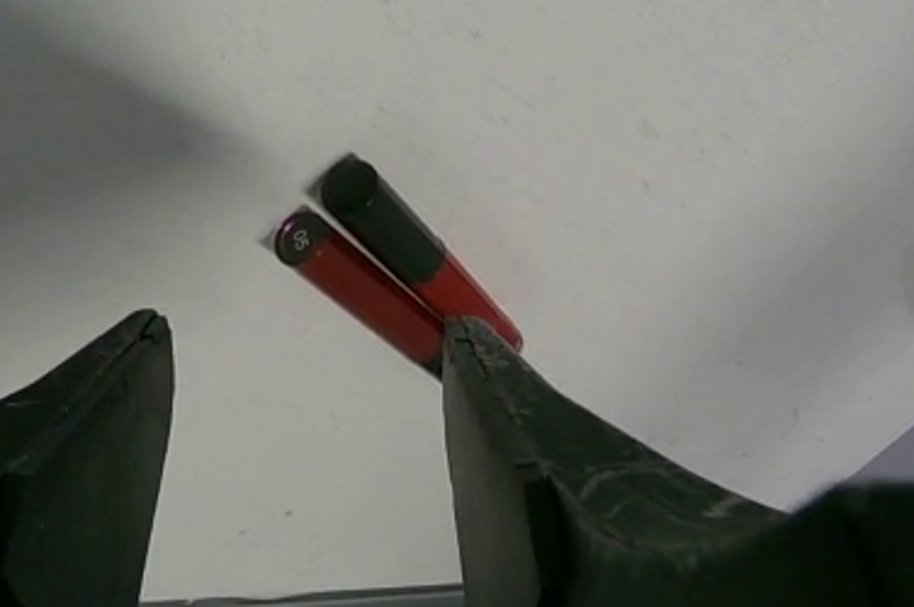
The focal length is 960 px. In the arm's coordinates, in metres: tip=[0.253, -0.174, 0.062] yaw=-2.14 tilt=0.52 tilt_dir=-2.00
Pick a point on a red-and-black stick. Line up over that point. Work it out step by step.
Red-and-black stick: pixel (365, 205)
Where the gripper would land: (181, 148)
Gap right in the image ≈ 0.034 m
Gap up in the image ≈ -0.023 m
Image right, in the arm's axes = (cos(yaw), sin(yaw)) = (cos(-2.14), sin(-2.14)) = (-0.539, -0.842)
Image up, in the arm's axes = (-sin(yaw), cos(yaw)) = (0.842, -0.539)
Move = gap right × image right + gap up × image up = 0.034 × (-0.539, -0.842) + (-0.023) × (0.842, -0.539) = (-0.038, -0.016) m
New position = tip + move = (0.253, -0.174) + (-0.038, -0.016) = (0.215, -0.190) m
Length of the move = √((-0.038)² + (-0.016)²) = 0.041 m
Already lined up (within 0.02 m)? 0.041 ≥ 0.02, so no
